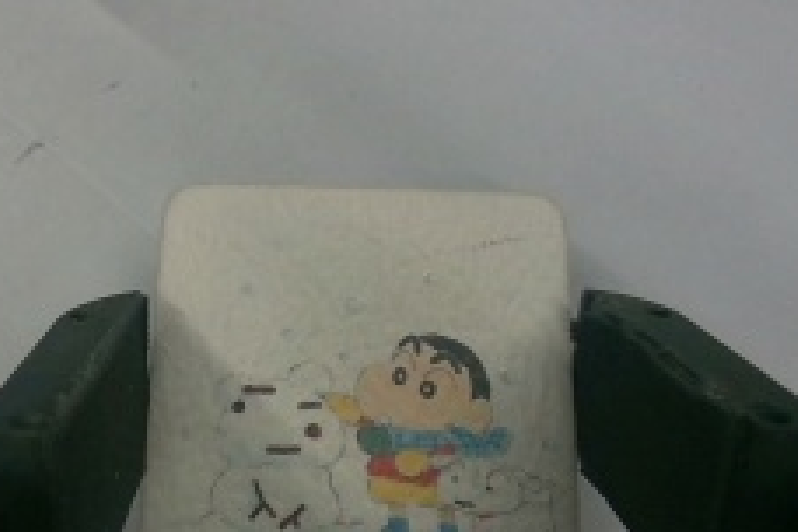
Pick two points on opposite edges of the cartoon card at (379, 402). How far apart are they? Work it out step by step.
True span ≈ 5.0 cm
Edge pixels: (155, 402), (568, 402)
Apparent span = 568 - 155 = 413 px
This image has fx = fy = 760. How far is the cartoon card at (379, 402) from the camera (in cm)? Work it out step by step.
Depth = focal length × true span / apparent span = 760 × 5.0 / 413 = 9.2 cm
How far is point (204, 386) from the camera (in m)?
0.094
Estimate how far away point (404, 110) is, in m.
0.136
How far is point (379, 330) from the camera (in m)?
0.094
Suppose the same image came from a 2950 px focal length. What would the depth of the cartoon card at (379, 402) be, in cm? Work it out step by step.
Depth = focal length × true span / apparent span = 2950 × 5.0 / 413 = 35.7 cm
